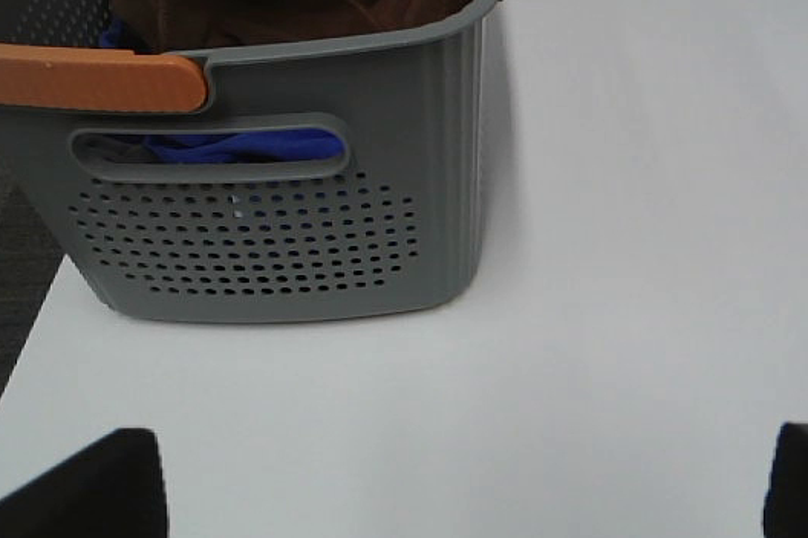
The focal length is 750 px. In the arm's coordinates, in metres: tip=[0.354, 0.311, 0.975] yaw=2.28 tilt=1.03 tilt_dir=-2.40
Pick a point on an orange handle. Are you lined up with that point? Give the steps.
Orange handle: at (87, 77)
Where the gripper would land if it went straight down: below the image
Offset right in the image ≈ -0.149 m
Offset up in the image ≈ 0.198 m
Image right, in the arm's axes = (cos(yaw), sin(yaw)) = (cos(2.28), sin(2.28)) = (-0.651, 0.759)
Image up, in the arm's axes = (-sin(yaw), cos(yaw)) = (-0.759, -0.651)
Move = offset right × image right + offset up × image up = -0.149 × (-0.651, 0.759) + 0.198 × (-0.759, -0.651) = (-0.053, -0.242) m
Target = tip + move = (0.354, 0.311) + (-0.053, -0.242) = (0.301, 0.069) m
Length of the move = √((-0.053)² + (-0.242)²) = 0.248 m
Lined up (within 0.02 m)? 0.248 ≥ 0.02, so no
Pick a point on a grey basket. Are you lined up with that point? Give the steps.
Grey basket: at (288, 254)
Where the gripper would land if it went straight down: below the image
Offset right in the image ≈ -0.097 m
Offset up in the image ≈ 0.206 m
Image right, in the arm's axes = (cos(yaw), sin(yaw)) = (cos(2.28), sin(2.28)) = (-0.651, 0.759)
Image up, in the arm's axes = (-sin(yaw), cos(yaw)) = (-0.759, -0.651)
Move = offset right × image right + offset up × image up = -0.097 × (-0.651, 0.759) + 0.206 × (-0.759, -0.651) = (-0.093, -0.208) m
Target = tip + move = (0.354, 0.311) + (-0.093, -0.208) = (0.261, 0.103) m
Length of the move = √((-0.093)² + (-0.208)²) = 0.228 m
Lined up (within 0.02 m)? 0.228 ≥ 0.02, so no
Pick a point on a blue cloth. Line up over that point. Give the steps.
Blue cloth: at (242, 145)
Where the gripper would land if it went straight down: below the image
Offset right in the image ≈ -0.105 m
Offset up in the image ≈ 0.215 m
Image right, in the arm's axes = (cos(yaw), sin(yaw)) = (cos(2.28), sin(2.28)) = (-0.651, 0.759)
Image up, in the arm's axes = (-sin(yaw), cos(yaw)) = (-0.759, -0.651)
Move = offset right × image right + offset up × image up = -0.105 × (-0.651, 0.759) + 0.215 × (-0.759, -0.651) = (-0.095, -0.220) m
Target = tip + move = (0.354, 0.311) + (-0.095, -0.220) = (0.259, 0.091) m
Length of the move = √((-0.095)² + (-0.220)²) = 0.240 m
Lined up before moving (within 0.02 m)? 0.240 ≥ 0.02, so no
